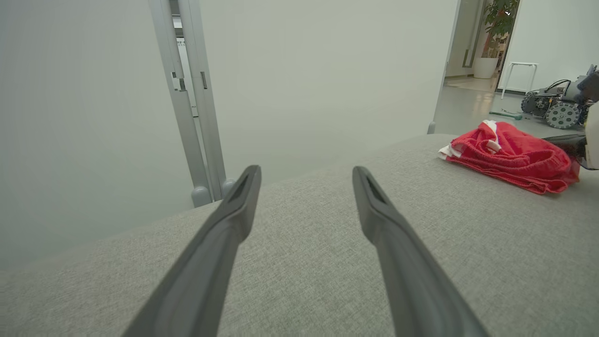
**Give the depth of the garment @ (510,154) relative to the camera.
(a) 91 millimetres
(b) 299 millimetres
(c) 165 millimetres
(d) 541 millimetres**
b

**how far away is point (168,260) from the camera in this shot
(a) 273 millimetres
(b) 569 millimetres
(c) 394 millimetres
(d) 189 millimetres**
d

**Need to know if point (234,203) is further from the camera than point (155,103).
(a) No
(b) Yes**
a

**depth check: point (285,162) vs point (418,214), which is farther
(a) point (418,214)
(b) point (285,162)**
b

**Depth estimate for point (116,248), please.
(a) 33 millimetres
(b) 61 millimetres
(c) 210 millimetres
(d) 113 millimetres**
c

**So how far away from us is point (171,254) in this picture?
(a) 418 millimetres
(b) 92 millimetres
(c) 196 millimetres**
c

